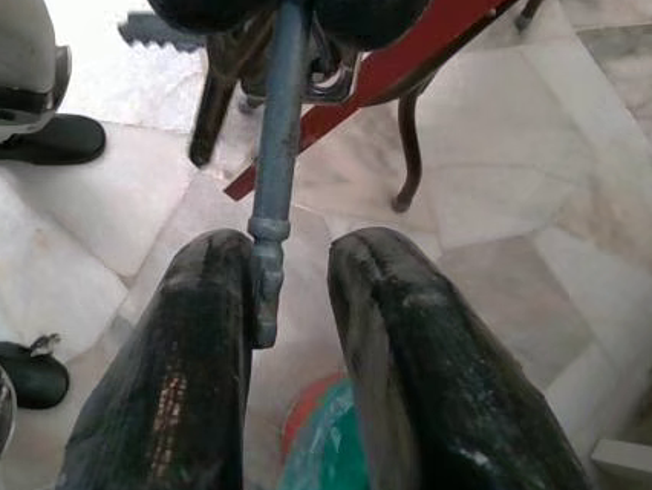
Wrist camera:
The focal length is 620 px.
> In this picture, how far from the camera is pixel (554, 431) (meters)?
0.064
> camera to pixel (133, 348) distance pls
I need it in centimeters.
6.6
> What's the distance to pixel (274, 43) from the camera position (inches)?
3.8
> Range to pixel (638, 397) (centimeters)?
95.2
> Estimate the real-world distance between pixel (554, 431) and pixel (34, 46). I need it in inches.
16.0
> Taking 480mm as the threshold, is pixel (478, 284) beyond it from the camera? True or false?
true
